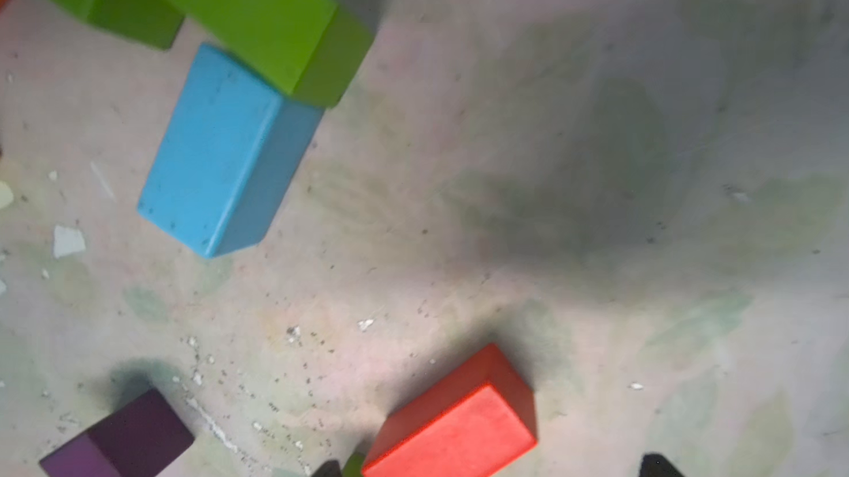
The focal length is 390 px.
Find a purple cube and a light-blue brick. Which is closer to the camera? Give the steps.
Purple cube: at (100, 468), depth ~ 14.9 cm
Light-blue brick: at (238, 134), depth ~ 12.4 cm
Comparison: 12.4 < 14.9
Closer to the camera: light-blue brick
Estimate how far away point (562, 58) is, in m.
0.138
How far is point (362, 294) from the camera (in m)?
0.160
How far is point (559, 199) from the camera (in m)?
0.148
